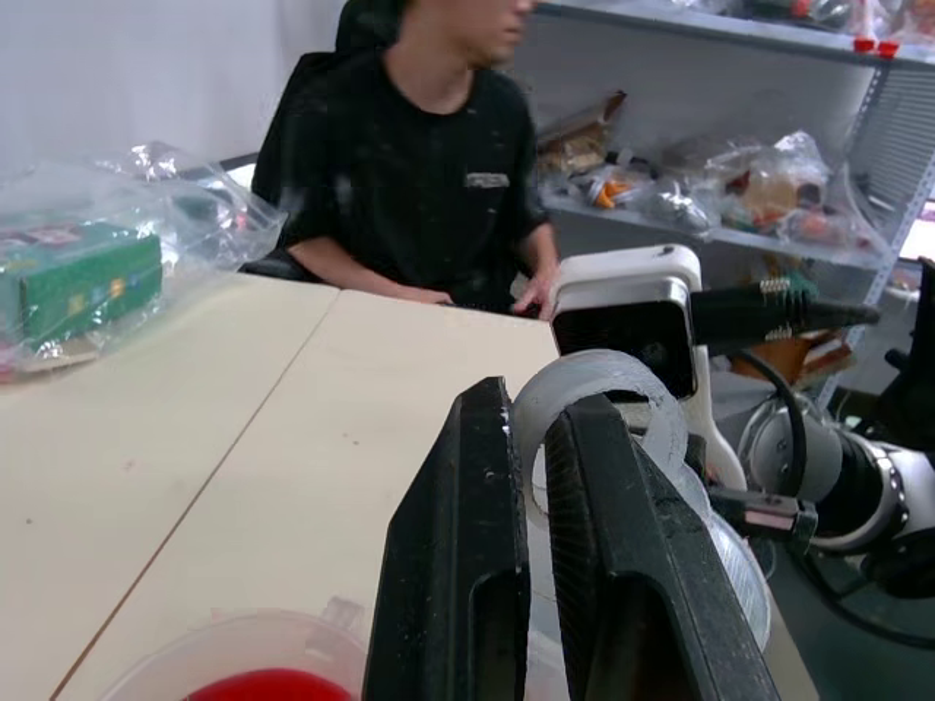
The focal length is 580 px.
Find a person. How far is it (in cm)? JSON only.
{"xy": [415, 175], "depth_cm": 91.3}
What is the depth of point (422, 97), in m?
0.885
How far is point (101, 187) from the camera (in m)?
0.505
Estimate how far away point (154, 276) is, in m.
0.528
